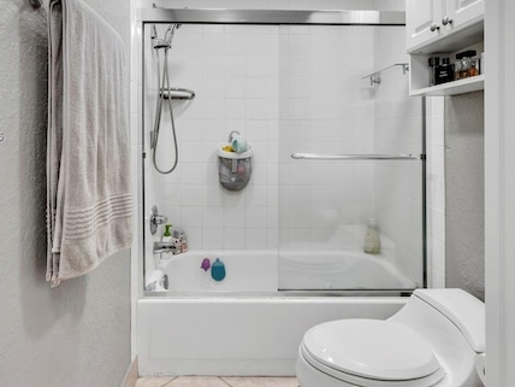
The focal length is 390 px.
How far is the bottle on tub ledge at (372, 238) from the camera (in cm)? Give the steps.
Edges: (372, 218), (372, 254)
Actual size ≈ 18.9 cm
Size in the image = 254 − 218 = 36 px
Distance from the camera = focal length × actual size / size in the image = 390 × 18.9 / 36 = 204.7 cm
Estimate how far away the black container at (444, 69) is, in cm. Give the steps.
Edges: (444, 57), (444, 83)
Actual size ≈ 10.8 cm
Size in the image = 83 − 57 = 26 px
Distance from the camera = focal length × actual size / size in the image = 390 × 10.8 / 26 = 162.0 cm
